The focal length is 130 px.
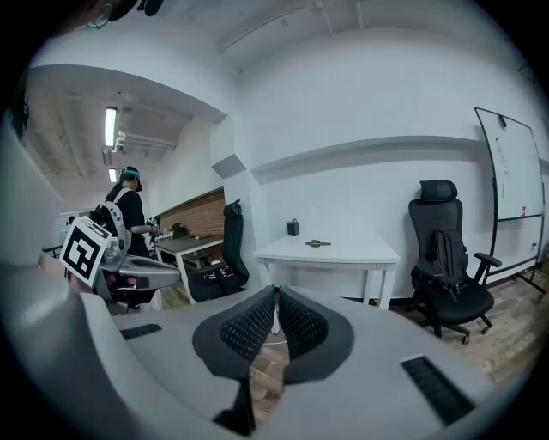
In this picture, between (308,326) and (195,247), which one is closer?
(308,326)

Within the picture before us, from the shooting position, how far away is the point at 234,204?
128.1cm

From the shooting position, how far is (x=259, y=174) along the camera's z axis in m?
1.536

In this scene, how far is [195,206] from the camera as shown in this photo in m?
2.416

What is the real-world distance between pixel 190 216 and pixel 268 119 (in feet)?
7.977

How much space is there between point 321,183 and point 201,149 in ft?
6.979

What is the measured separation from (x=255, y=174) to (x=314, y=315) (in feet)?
5.137

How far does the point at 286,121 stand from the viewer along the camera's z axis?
1142mm

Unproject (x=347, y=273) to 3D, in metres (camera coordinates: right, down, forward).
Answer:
(0.744, 0.544, 1.171)

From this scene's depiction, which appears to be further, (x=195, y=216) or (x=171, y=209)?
(x=171, y=209)

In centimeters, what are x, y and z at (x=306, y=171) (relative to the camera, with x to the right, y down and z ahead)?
(32.6, -50.7, 127.2)

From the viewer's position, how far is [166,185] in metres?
2.886

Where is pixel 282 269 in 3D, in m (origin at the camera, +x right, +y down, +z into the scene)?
(0.094, 0.606, 1.545)

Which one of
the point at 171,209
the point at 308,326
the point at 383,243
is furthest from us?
the point at 171,209

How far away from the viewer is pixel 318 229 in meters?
1.275

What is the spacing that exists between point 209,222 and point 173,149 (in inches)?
92.72

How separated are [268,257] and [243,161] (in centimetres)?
107.6

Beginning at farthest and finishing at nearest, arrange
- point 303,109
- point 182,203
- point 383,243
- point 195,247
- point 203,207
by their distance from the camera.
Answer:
point 182,203
point 203,207
point 195,247
point 303,109
point 383,243

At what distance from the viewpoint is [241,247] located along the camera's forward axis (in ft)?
5.071

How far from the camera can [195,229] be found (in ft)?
8.217

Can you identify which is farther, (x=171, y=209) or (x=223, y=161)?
(x=171, y=209)

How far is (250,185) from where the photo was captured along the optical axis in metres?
1.425

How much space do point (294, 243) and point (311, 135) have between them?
992 millimetres
